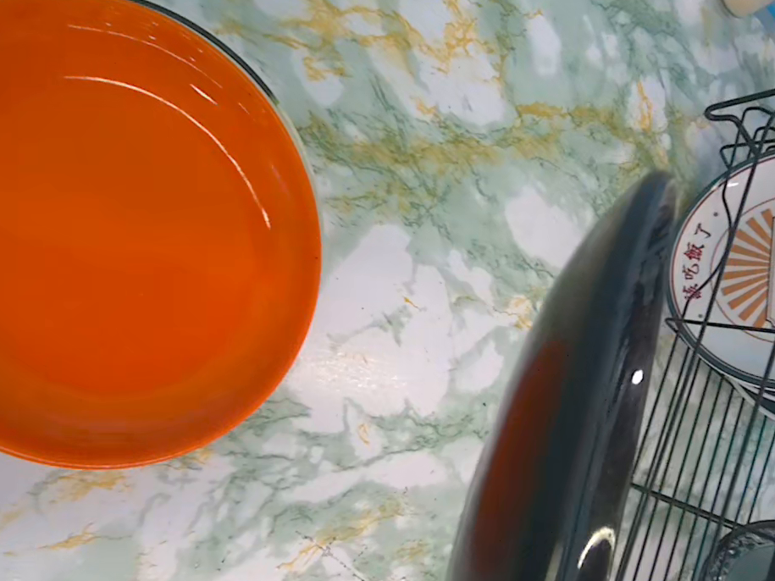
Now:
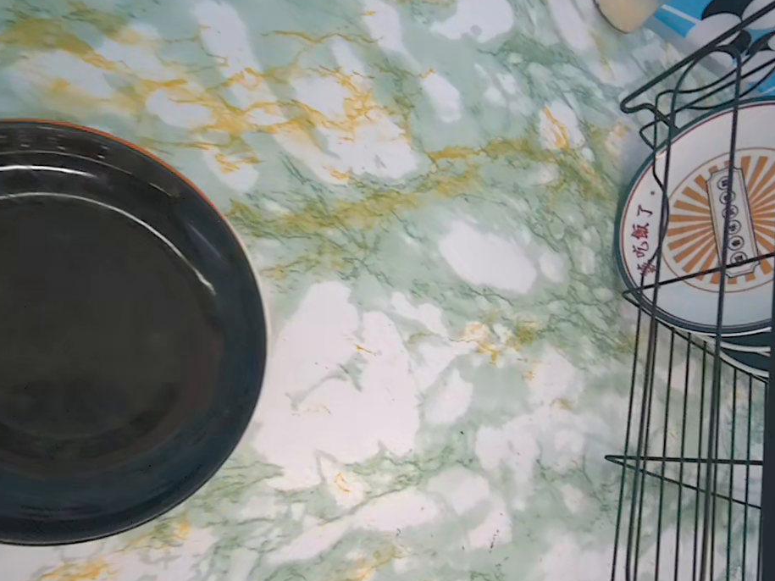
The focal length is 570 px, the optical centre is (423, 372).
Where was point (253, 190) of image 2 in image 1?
[335, 107]
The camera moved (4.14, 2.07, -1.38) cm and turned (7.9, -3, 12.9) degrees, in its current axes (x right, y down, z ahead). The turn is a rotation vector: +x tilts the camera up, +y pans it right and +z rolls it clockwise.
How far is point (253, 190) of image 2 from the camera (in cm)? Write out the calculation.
Same point in image 1: (335, 107)
Lens distortion: small, but non-square pixels can throw off triangulation
Depth: about 30.4 cm
